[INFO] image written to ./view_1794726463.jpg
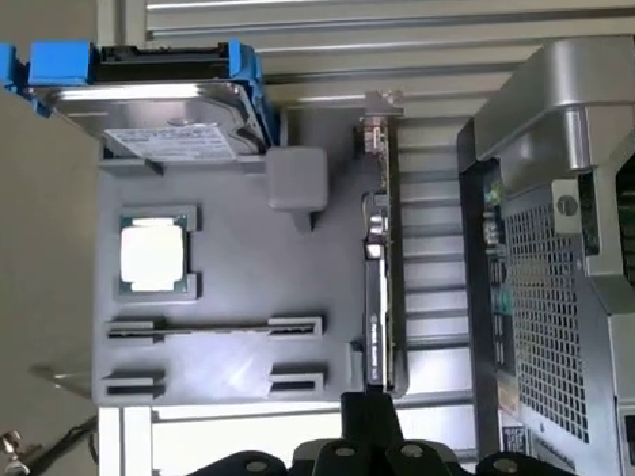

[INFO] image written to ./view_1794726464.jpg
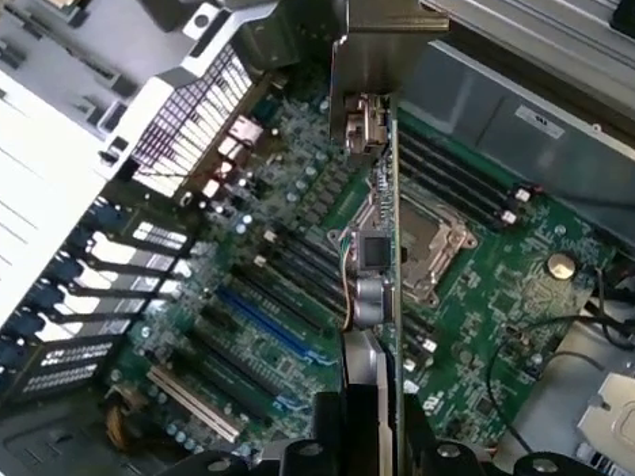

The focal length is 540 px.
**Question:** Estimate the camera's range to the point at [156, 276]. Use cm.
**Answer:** about 43.4 centimetres

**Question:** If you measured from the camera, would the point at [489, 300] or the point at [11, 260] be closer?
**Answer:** the point at [489, 300]

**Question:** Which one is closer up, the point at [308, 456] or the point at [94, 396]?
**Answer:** the point at [308, 456]

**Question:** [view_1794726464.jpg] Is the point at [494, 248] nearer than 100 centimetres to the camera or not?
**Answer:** yes

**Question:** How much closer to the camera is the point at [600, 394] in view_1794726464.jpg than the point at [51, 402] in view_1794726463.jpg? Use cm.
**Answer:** 91.6 centimetres

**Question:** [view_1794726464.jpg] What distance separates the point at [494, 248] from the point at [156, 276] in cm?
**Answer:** about 27.0 centimetres

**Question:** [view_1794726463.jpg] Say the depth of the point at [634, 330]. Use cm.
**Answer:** about 21.2 centimetres

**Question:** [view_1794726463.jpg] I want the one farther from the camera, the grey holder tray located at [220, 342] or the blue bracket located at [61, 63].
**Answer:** the grey holder tray

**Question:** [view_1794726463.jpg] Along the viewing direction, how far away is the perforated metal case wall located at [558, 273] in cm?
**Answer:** about 25.7 centimetres

